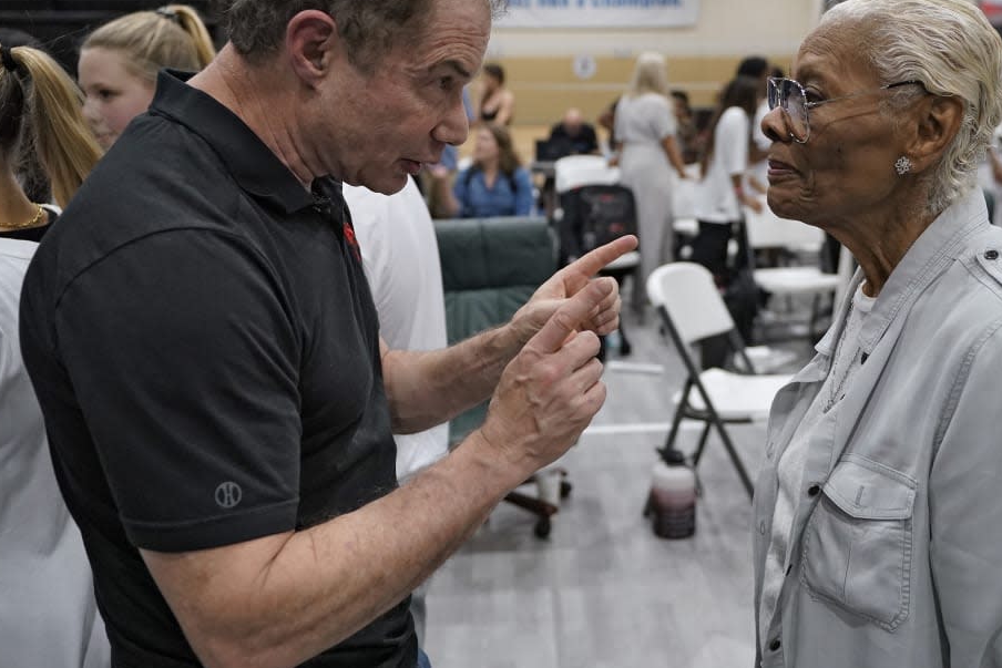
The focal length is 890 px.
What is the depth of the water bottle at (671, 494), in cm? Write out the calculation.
Edge pixels: (674, 449), (668, 539)
Actual size ≈ 34.2 cm
Size in the image = √((674 - 668)² + (539 - 449)²) = 90 px
Distance from the camera = focal length · actual size / size in the image = 890 · 34.2 / 90 = 338.2 cm
